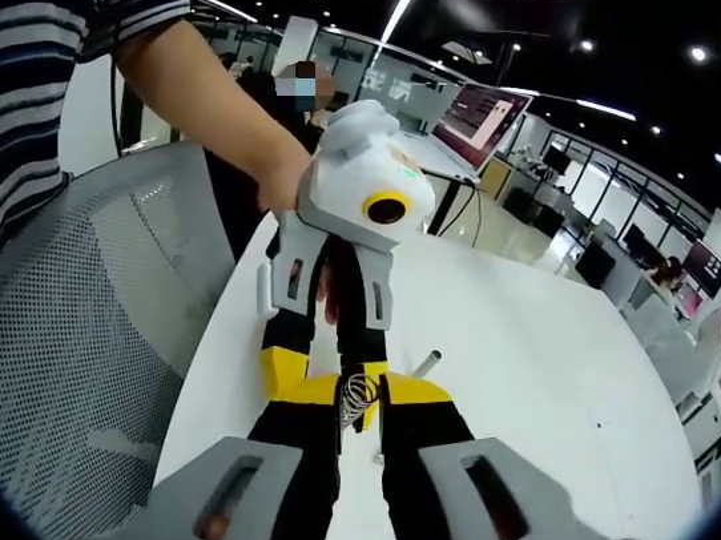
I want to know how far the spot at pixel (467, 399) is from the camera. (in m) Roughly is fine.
0.29 m
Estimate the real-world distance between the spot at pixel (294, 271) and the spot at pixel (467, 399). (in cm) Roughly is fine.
26 cm
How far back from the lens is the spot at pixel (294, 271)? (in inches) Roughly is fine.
6 in
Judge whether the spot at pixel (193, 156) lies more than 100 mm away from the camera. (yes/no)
Yes
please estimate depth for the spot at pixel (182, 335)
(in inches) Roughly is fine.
10 in
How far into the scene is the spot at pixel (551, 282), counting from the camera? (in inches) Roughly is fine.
27 in
